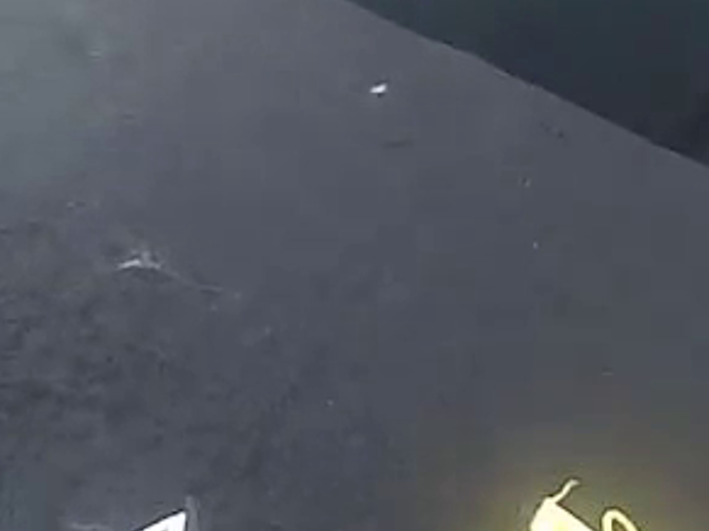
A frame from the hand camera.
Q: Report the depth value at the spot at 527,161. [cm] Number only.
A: 45.7
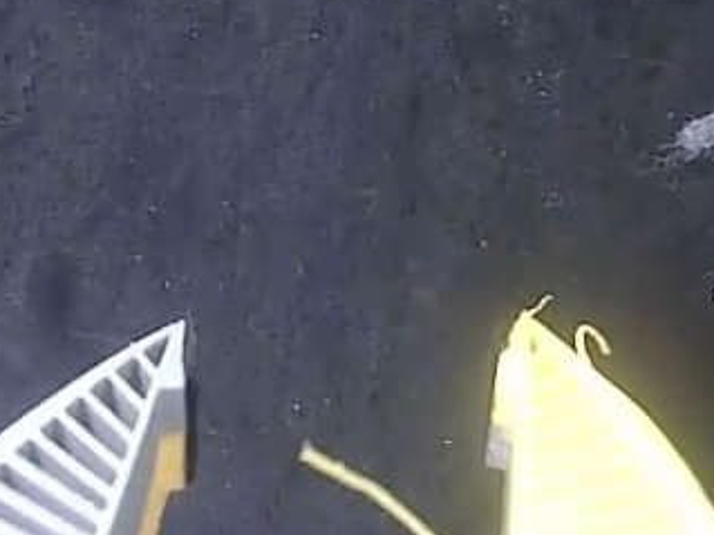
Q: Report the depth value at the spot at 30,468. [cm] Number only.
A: 10.3
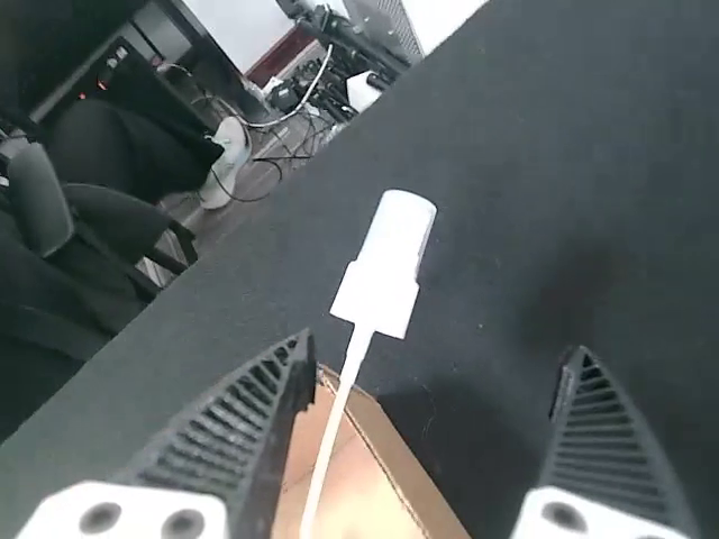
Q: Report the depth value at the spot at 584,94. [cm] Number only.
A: 20.8
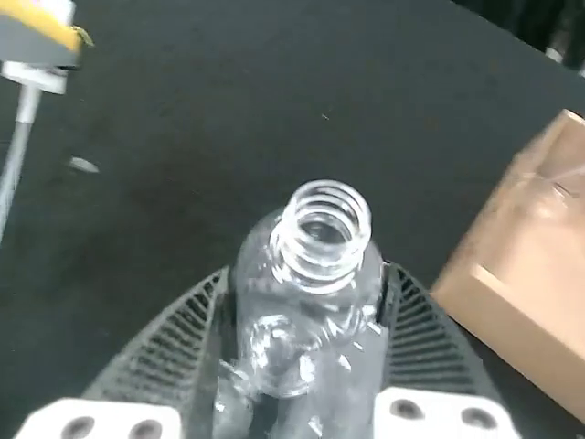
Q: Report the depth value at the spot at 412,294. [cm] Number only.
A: 11.3
